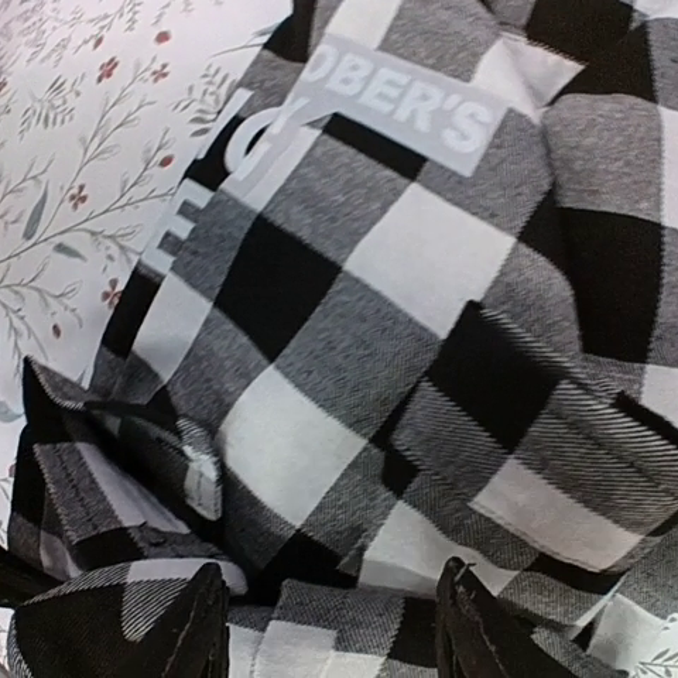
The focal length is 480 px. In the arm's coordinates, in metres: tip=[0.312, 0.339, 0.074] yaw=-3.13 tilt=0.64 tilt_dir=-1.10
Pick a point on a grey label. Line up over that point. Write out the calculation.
Grey label: at (414, 106)
Going straight down, the gripper lands at: (371, 536)
Offset right in the image ≈ 0.019 m
Offset up in the image ≈ 0.131 m
Image right, in the arm's axes = (cos(yaw), sin(yaw)) = (cos(-3.13), sin(-3.13)) = (-1.000, -0.012)
Image up, in the arm's axes = (-sin(yaw), cos(yaw)) = (0.012, -1.000)
Move = offset right × image right + offset up × image up = 0.019 × (-1.000, -0.012) + 0.131 × (0.012, -1.000) = (-0.017, -0.131) m
Target = tip + move = (0.312, 0.339) + (-0.017, -0.131) = (0.295, 0.208) m
Distance to move = √((-0.017)² + (-0.131)²) = 0.132 m
Lined up before the move (within 0.02 m)? 0.132 ≥ 0.02, so no
